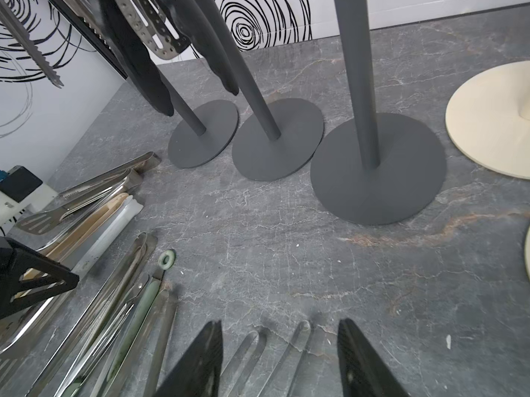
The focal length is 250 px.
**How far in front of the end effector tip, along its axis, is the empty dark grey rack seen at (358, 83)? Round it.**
About 15 centimeters, forward only.

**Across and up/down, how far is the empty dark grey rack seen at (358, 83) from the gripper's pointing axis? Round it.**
Move 6 centimeters to the right and 7 centimeters up.

